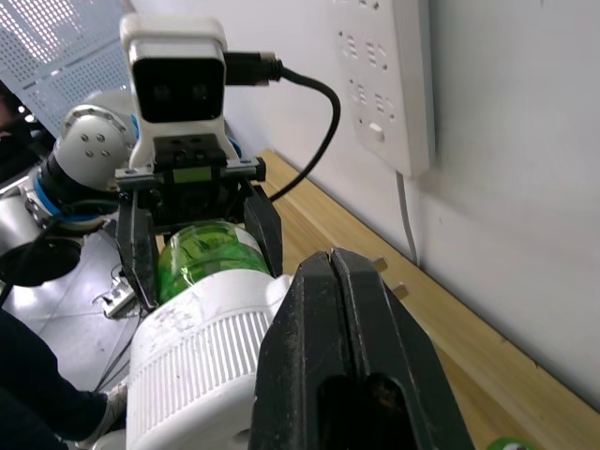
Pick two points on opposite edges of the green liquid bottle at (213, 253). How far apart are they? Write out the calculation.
True size ≈ 4.2 cm
Edge pixels: (158, 270), (255, 241)
Size in pixels = √((255 - 158)² + (270 - 241)²) = 101 px
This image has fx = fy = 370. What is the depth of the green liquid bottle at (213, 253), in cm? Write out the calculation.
Depth = focal length × true size / size in pixels = 370 × 4.2 / 101 = 15.4 cm
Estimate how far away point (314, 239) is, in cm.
56.4
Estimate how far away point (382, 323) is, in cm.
6.6
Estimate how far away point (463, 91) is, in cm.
24.5
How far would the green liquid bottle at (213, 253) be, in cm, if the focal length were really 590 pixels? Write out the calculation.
Depth = focal length × true size / size in pixels = 590 × 4.2 / 101 = 24.5 cm
